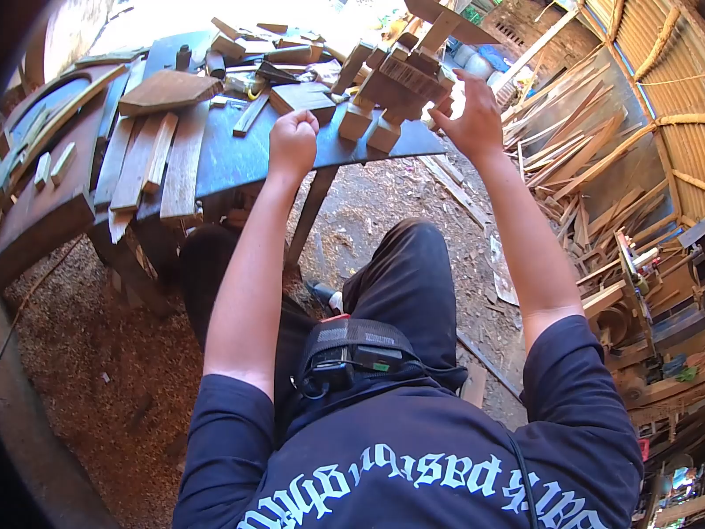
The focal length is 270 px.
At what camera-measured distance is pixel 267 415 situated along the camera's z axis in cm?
25.2

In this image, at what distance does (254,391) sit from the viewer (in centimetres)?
25.5

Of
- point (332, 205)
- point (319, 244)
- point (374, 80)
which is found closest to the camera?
point (374, 80)

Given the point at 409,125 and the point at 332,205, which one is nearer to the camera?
the point at 409,125

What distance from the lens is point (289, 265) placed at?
101.0 centimetres

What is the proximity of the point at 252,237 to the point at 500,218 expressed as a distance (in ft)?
1.06

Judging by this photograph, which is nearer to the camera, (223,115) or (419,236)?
(223,115)

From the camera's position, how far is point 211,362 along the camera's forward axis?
257 millimetres

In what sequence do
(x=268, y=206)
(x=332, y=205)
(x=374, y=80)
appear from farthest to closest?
1. (x=332, y=205)
2. (x=374, y=80)
3. (x=268, y=206)

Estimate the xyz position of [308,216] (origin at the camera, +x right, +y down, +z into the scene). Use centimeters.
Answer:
(-12.6, -13.6, 75.9)

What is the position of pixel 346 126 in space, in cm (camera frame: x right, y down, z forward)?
(-1.5, -24.8, 44.2)

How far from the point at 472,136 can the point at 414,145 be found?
0.23m

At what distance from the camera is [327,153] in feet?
1.43

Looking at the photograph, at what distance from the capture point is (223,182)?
334 mm

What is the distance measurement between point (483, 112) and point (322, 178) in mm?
409

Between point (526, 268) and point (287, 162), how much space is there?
1.101ft

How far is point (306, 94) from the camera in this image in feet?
1.44

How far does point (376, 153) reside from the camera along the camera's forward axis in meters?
0.48

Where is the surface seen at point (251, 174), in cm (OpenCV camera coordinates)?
(-14.7, -12.9, 35.6)

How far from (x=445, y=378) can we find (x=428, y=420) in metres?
0.24

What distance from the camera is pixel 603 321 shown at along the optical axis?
133.4 cm

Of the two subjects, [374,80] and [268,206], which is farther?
[374,80]

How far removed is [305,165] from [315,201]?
0.38 metres
